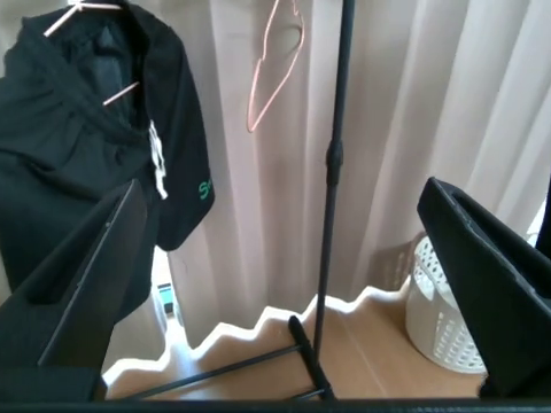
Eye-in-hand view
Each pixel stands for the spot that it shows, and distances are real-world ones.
1. Could you work out the distance between point (263, 64) and point (219, 280)? No need to be exact. Spell it out.
sixty-seven centimetres
2. Order point (315, 352) and point (219, 180) by distance to the camera: which is closest?
point (219, 180)
3. Camera-to-point (263, 64) range? No need to be exact. Spell it out.
eighty-two centimetres
4. What's the camera's distance to point (209, 360)? No need to be exact. Spell it out.
one hundred twenty-six centimetres
5. What is the distance between point (209, 360) and point (372, 308), measured point to point? No need to be exact. Spell it out.
sixty-three centimetres
6. Point (457, 165) — depth? No need to be exact. Spell it out.
one hundred eighteen centimetres
